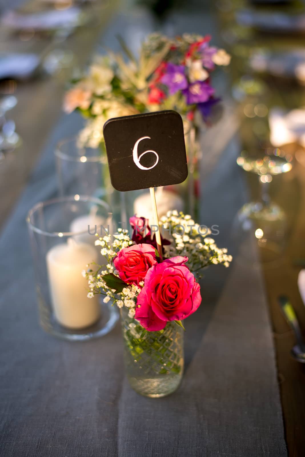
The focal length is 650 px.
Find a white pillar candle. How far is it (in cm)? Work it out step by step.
Pixel: (72, 284)
Edge pixels: (67, 240), (77, 328)
Size in pixels = √((77 - 67)² + (328 - 240)²) = 89 px
Physical size ≈ 11.5 cm
Depth = focal length · physical size / size in pixels = 650 · 11.5 / 89 = 84.0 cm
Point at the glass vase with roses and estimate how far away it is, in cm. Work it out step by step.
Pixel: (154, 294)
Edge pixels: (146, 396), (161, 217)
Size in pixels = √((161 - 146)² + (396 - 217)²) = 180 px
Physical size ≈ 20.0 cm
Depth = focal length · physical size / size in pixels = 650 · 20.0 / 180 = 72.2 cm
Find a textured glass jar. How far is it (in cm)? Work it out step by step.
Pixel: (152, 357)
Edge pixels: (126, 308), (166, 395)
Size in pixels = √((166 - 126)² + (395 - 308)²) = 96 px
Physical size ≈ 11.1 cm
Depth = focal length · physical size / size in pixels = 650 · 11.1 / 96 = 75.2 cm
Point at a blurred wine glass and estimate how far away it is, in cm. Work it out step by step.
Pixel: (263, 208)
Edge pixels: (261, 260), (268, 148)
Size in pixels = √((268 - 261)² + (260 - 148)²) = 112 px
Physical size ≈ 18.4 cm
Depth = focal length · physical size / size in pixels = 650 · 18.4 / 112 = 106.8 cm
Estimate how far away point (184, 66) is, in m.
0.890
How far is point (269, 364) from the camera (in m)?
0.830
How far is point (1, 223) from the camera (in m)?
1.108
